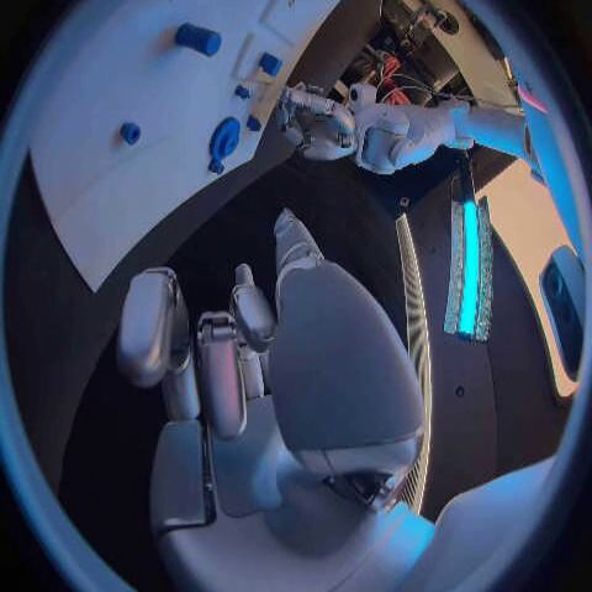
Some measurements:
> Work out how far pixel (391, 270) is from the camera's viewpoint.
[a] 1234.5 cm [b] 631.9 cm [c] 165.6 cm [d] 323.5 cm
c
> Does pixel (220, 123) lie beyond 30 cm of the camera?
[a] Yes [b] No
b
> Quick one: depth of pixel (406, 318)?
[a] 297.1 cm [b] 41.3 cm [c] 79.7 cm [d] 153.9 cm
d
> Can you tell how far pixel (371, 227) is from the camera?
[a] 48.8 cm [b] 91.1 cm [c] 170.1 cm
c
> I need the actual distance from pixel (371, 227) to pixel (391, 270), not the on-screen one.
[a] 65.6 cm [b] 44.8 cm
b
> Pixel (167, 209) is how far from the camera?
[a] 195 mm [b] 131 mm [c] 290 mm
a
